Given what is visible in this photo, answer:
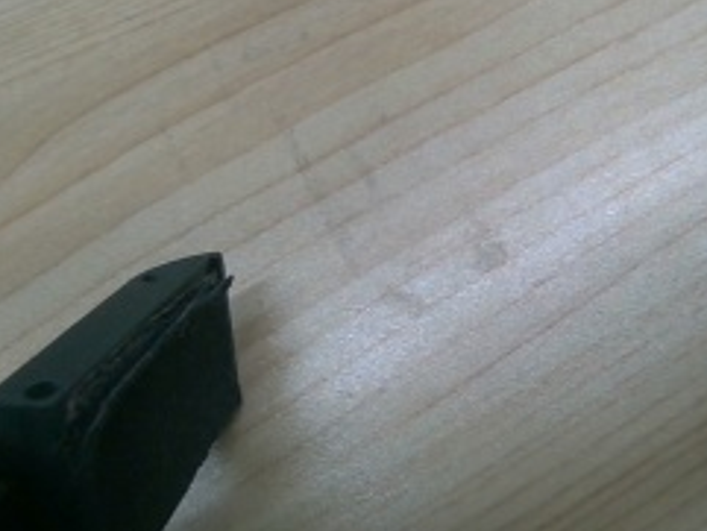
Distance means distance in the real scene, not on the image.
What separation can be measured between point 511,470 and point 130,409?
57 mm

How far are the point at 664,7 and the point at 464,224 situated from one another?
0.193 feet

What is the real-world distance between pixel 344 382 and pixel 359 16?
0.225 ft

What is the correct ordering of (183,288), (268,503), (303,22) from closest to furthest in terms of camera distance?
(183,288) → (268,503) → (303,22)

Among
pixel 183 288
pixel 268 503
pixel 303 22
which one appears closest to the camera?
pixel 183 288

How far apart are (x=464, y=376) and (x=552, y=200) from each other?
0.111 feet

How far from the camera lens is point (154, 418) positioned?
7.2 centimetres

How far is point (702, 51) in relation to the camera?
110 millimetres

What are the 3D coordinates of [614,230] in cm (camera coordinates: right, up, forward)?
(4.4, 0.6, 10.3)

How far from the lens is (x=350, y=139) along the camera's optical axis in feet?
0.375

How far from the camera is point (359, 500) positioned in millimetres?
98

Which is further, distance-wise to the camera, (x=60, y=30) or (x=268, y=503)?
(x=60, y=30)

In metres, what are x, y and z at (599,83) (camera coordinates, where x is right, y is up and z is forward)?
(0.045, 0.033, 0.111)

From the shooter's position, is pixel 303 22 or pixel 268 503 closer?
pixel 268 503

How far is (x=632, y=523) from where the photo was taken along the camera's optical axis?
0.300 ft

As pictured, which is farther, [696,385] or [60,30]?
[60,30]

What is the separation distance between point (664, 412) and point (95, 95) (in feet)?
0.373

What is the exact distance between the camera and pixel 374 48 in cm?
11.9

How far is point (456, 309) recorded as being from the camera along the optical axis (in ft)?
0.340

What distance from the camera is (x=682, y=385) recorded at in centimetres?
9.5

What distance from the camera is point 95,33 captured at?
5.01 inches

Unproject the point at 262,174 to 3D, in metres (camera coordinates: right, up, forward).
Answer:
(-0.015, 0.016, 0.115)
